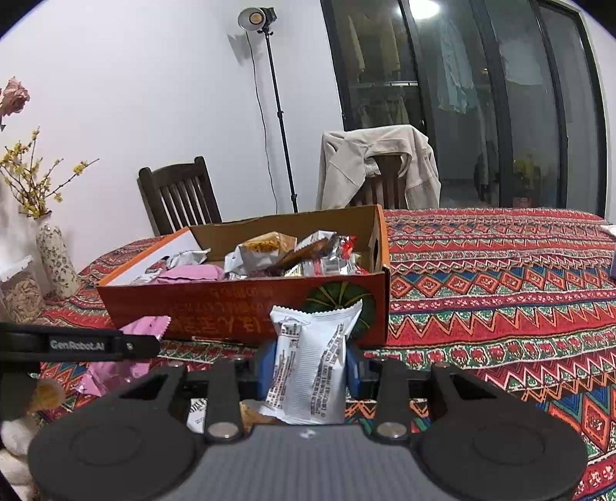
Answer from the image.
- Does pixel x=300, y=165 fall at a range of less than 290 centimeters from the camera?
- yes
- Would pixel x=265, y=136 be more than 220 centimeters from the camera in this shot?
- no
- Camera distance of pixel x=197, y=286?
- 23.4 centimeters
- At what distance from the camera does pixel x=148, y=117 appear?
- 81.9 centimeters
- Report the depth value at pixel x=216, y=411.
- 6.3 centimeters
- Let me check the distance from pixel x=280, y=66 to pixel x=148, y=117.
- 108.6 centimeters
